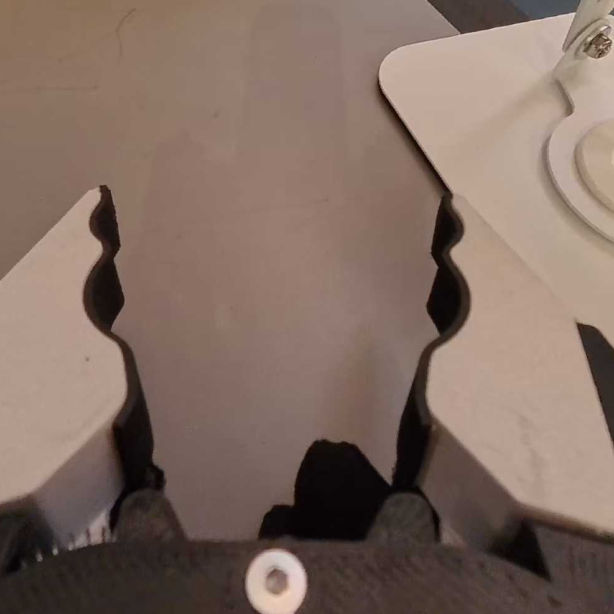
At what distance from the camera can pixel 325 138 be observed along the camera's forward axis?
0.729ft

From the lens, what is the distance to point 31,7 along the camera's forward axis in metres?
0.23

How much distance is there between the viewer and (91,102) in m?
0.21

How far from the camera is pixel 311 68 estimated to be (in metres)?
0.24

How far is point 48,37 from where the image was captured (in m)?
0.23

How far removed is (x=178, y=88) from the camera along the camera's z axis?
0.734 ft

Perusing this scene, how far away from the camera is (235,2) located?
255mm

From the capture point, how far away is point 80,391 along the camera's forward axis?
0.07 meters
